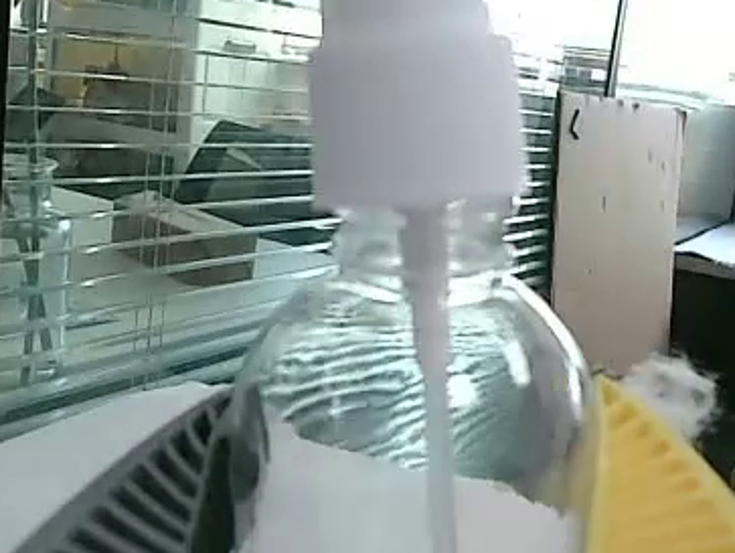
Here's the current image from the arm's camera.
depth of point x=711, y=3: 166.0 centimetres.
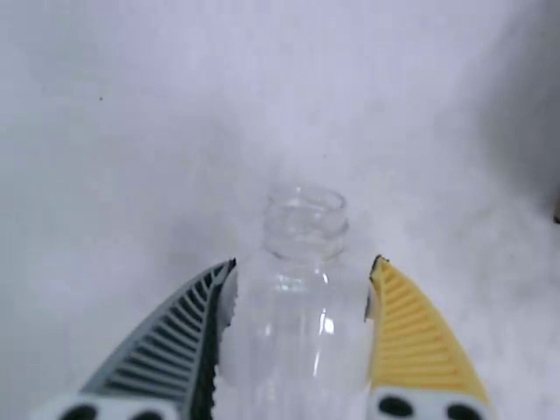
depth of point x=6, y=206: 16.2 centimetres.
